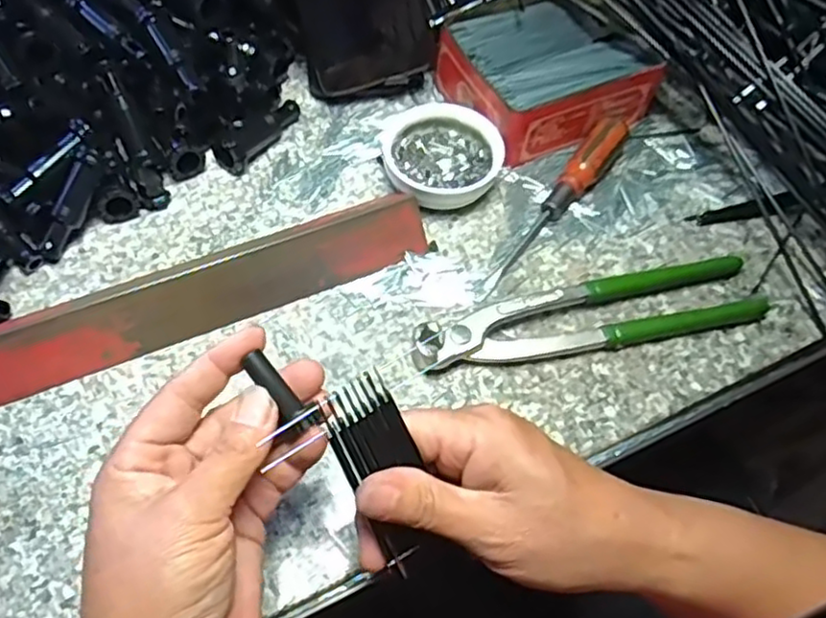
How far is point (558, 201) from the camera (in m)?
0.407
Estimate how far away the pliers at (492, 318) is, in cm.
38.5
